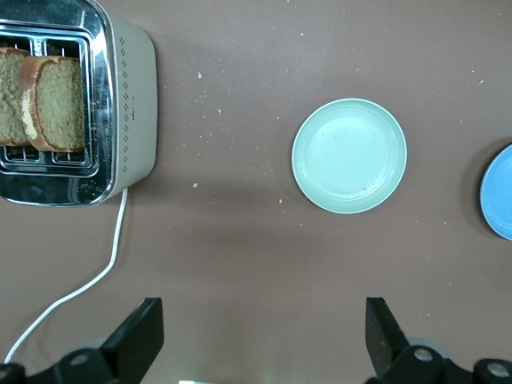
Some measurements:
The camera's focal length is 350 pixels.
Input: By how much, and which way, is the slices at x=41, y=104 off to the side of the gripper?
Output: Left: 0.243 meters
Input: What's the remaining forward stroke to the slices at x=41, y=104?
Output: 0.197 meters
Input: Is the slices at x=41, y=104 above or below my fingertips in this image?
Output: Above
